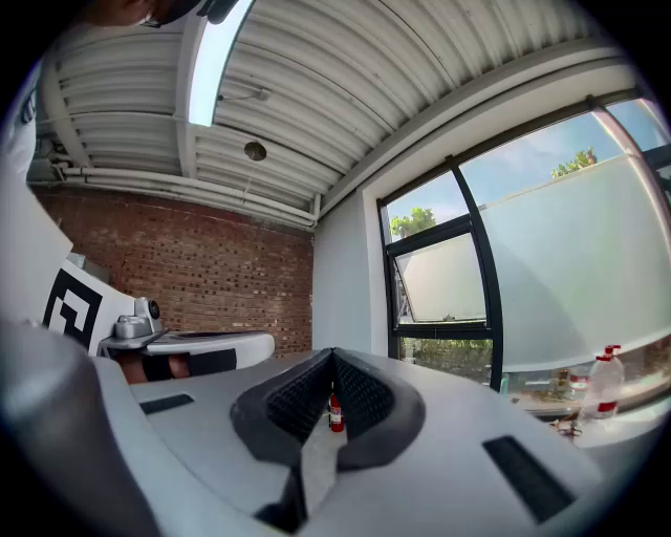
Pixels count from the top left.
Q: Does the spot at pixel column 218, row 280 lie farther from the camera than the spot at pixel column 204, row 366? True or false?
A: true
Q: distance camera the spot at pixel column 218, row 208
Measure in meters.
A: The z-distance from the camera to the spot at pixel column 218, row 208 is 1.8 metres.
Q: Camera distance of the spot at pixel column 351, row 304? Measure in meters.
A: Measured from the camera, the spot at pixel column 351, row 304 is 1.6 metres away.
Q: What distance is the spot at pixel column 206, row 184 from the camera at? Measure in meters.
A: In camera coordinates, the spot at pixel column 206, row 184 has a depth of 1.4 metres.
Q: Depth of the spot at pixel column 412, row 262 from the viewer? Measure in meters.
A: The distance from the camera to the spot at pixel column 412, row 262 is 1.6 metres.
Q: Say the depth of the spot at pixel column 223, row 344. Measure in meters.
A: As far as I can tell, the spot at pixel column 223, row 344 is 0.1 metres from the camera.
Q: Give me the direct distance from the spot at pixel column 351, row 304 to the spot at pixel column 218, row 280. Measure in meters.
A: Taking depth into account, the spot at pixel column 351, row 304 and the spot at pixel column 218, row 280 are 1.6 metres apart.
